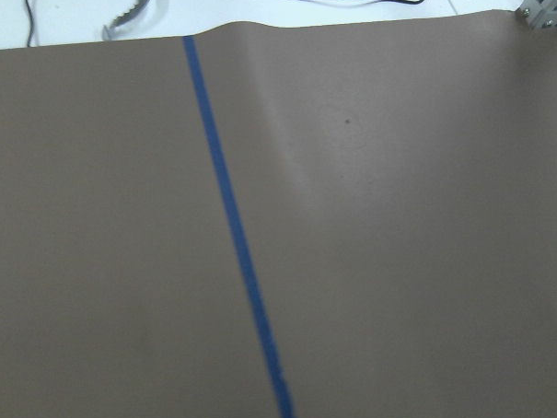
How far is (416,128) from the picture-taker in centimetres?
39.2

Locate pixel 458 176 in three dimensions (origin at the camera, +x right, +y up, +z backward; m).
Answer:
(0.158, 0.029, -0.376)

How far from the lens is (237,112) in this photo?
1.223 ft

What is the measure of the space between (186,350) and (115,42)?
0.913 ft

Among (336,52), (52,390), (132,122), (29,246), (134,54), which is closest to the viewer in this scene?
(52,390)

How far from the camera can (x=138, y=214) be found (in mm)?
321

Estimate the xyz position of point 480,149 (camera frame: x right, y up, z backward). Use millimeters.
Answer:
(184, 54, -392)

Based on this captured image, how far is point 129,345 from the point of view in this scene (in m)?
0.282

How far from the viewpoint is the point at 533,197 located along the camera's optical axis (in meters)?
0.378

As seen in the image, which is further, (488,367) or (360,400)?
(488,367)

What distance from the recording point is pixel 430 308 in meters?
0.321

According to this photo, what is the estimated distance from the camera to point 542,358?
31.6cm

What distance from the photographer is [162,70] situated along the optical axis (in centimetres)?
38.1

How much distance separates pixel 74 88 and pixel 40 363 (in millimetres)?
219

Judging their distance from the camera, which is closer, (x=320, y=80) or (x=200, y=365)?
(x=200, y=365)

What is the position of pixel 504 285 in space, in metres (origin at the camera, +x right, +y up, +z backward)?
(0.178, -0.061, -0.337)

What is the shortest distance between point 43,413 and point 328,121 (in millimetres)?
302

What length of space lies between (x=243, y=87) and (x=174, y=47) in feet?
0.249

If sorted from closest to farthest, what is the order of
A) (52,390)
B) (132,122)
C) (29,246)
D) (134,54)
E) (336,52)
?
1. (52,390)
2. (29,246)
3. (132,122)
4. (134,54)
5. (336,52)

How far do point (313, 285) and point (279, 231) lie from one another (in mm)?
49

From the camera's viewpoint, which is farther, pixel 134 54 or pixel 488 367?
pixel 134 54

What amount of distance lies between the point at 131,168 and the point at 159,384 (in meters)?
0.162

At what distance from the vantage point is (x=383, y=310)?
315 millimetres
